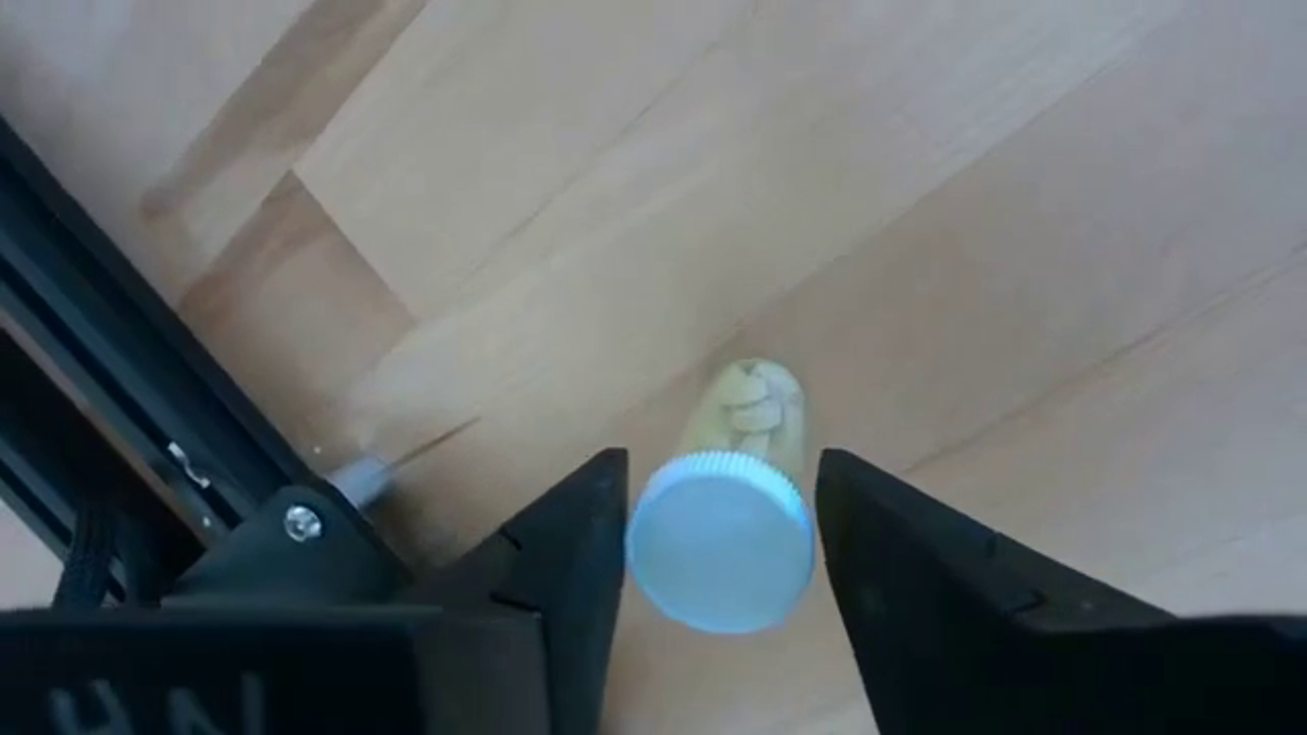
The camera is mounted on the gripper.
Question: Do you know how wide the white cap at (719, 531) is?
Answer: approx. 2.4 cm

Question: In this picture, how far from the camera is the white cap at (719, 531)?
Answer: approx. 8.6 cm

